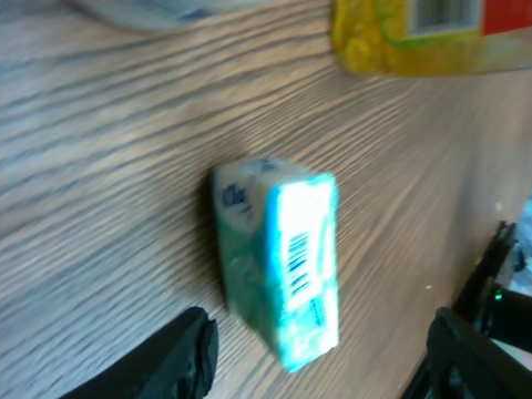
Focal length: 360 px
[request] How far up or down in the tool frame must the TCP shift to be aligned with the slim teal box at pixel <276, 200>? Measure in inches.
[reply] up 0.8
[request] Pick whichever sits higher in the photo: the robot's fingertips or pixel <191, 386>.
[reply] the robot's fingertips
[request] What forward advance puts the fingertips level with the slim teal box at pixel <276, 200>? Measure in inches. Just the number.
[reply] 1.3
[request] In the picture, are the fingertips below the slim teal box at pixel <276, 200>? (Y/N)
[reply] Y
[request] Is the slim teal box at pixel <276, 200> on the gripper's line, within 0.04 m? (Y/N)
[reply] Y
